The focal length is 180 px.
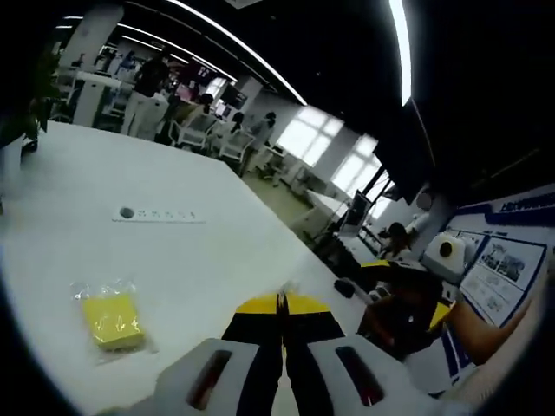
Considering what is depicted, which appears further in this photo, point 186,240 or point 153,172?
point 153,172

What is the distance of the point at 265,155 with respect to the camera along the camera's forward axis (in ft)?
15.42

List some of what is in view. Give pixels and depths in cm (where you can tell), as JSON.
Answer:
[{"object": "clear plastic bag", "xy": [111, 318]}, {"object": "white tabletop", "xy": [199, 234], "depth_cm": 47.7}]

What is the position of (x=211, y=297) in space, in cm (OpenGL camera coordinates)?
(-14.6, -18.7, -33.2)

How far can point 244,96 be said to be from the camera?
3191 mm

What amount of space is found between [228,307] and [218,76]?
7035 mm

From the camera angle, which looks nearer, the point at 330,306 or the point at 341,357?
the point at 341,357

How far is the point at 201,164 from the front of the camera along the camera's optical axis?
3.010 feet

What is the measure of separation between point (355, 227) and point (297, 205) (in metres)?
3.51

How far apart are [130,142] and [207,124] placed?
2.06 metres

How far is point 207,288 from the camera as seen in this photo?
348 millimetres

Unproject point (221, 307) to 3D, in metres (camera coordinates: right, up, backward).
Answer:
(-0.124, -0.206, -0.328)

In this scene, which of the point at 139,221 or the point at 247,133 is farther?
the point at 247,133

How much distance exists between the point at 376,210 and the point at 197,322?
4.60 metres

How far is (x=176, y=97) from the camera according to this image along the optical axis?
7.505ft

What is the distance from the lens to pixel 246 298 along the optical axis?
0.39m

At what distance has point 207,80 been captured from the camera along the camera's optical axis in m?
2.50

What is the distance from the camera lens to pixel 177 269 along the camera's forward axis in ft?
1.10
